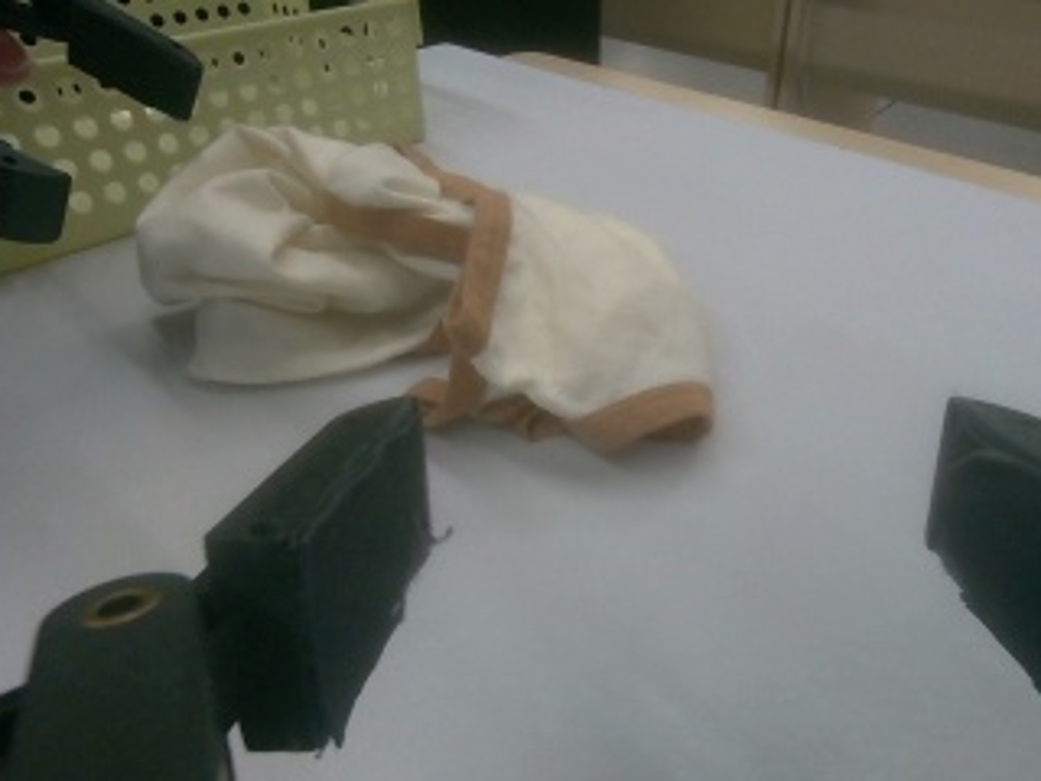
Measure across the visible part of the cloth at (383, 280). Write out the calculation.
True size: about 19.2 cm
Opposite edges: (139, 231), (707, 345)
Size in the image = sqrt((707 - 139)^2 + (345 - 231)^2) = 579 px
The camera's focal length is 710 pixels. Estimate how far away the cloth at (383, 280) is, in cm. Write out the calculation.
Distance from the camera = focal length * true size / size in the image = 710 * 19.2 / 579 = 23.5 cm
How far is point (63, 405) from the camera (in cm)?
24.5
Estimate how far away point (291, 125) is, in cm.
38.1
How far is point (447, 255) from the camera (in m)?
0.245
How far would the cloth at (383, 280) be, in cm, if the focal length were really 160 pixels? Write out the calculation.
Distance from the camera = focal length * true size / size in the image = 160 * 19.2 / 579 = 5.3 cm
